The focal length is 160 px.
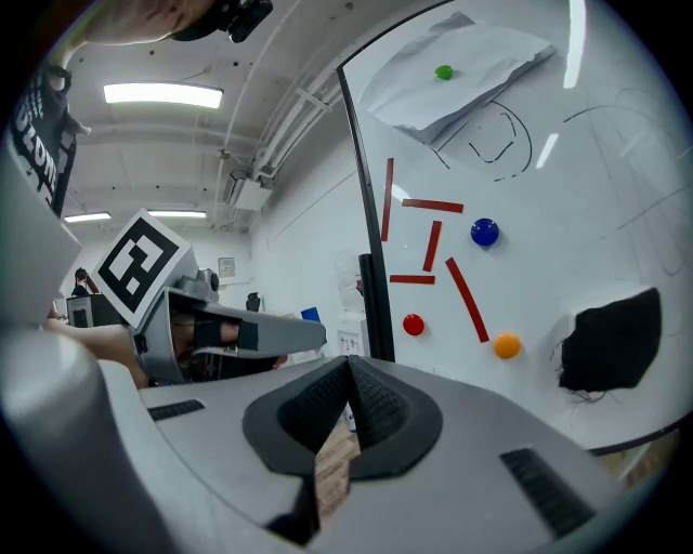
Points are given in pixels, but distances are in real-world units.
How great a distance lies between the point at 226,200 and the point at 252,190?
2.127 feet

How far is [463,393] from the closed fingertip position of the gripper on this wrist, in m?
0.078

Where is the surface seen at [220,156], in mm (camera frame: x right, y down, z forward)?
(-1615, -1517, 1466)

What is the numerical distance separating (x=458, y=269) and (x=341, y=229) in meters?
1.514

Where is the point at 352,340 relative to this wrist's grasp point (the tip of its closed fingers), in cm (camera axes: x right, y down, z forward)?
(3.7, 43.1, 108.1)

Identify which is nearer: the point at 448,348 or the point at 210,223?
the point at 448,348

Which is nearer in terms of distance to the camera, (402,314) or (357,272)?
(402,314)

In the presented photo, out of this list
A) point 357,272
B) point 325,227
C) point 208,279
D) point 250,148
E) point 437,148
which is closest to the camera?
point 208,279

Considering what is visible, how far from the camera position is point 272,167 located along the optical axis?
187.4 centimetres

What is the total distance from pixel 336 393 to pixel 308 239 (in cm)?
207.2

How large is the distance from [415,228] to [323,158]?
6.925 feet

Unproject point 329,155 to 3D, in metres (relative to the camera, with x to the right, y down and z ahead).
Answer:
(-0.221, -1.430, 1.663)

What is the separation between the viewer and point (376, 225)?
0.795ft

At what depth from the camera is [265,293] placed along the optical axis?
3319 mm

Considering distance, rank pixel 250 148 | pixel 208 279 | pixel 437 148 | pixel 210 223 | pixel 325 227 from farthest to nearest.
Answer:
1. pixel 210 223
2. pixel 250 148
3. pixel 325 227
4. pixel 437 148
5. pixel 208 279

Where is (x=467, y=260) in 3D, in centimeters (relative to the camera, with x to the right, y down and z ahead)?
(13.4, -1.8, 16.1)

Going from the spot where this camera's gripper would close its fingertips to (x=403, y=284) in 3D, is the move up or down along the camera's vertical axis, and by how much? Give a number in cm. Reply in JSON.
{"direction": "up", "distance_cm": 4.2}

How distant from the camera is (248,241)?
419.9 centimetres

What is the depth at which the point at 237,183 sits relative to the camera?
2.137 metres

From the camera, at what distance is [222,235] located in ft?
12.405

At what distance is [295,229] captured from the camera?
225.4 cm

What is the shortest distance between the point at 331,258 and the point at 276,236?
1.585 metres

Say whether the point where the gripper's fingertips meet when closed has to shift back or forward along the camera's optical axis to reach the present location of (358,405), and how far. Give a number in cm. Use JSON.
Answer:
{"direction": "back", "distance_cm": 2.2}

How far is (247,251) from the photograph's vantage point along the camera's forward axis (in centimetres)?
416.5

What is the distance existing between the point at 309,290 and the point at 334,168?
149.5 cm

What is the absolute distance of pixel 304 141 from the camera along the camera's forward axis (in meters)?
2.009
